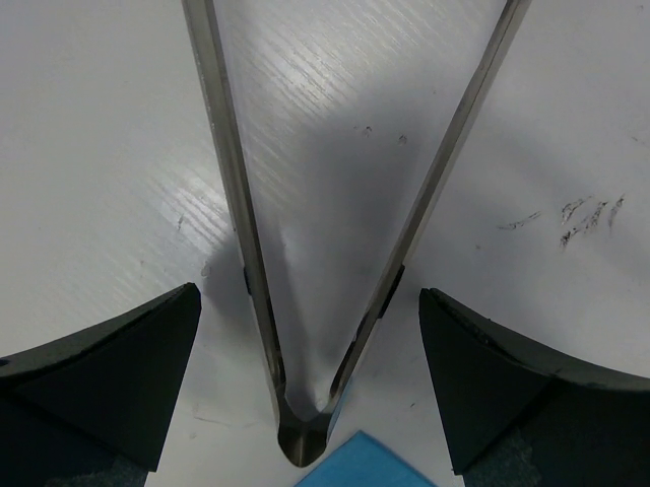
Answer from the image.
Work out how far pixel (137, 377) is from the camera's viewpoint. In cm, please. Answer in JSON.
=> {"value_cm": 10}
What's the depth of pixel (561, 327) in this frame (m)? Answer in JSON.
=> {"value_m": 0.15}
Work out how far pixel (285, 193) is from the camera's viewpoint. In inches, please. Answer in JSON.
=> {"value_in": 6}
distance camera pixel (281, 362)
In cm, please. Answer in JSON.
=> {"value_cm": 17}
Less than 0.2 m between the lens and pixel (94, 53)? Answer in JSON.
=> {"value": true}
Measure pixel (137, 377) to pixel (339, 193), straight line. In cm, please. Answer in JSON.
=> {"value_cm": 9}
